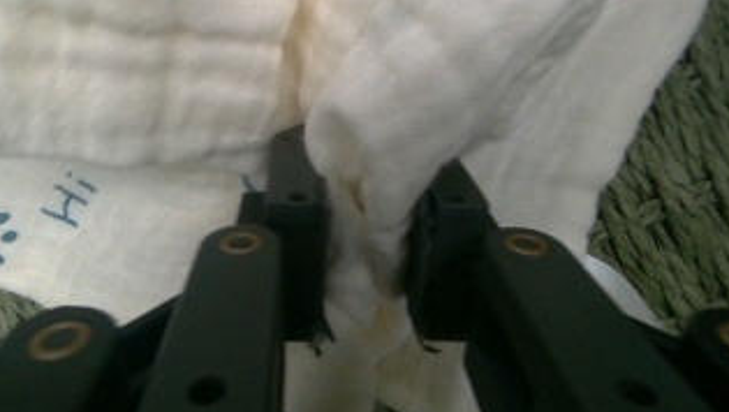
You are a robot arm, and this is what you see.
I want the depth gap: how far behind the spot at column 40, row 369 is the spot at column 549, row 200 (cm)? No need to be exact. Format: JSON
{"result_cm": 5}
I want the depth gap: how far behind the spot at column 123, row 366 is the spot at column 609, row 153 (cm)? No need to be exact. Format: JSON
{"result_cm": 4}
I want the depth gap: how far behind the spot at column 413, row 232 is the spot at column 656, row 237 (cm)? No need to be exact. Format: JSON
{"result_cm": 2}
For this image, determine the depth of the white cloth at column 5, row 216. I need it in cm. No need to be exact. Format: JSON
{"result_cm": 10}
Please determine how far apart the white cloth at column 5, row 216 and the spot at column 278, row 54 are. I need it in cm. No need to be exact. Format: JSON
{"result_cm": 7}
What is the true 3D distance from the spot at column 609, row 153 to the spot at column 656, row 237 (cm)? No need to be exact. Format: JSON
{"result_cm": 3}
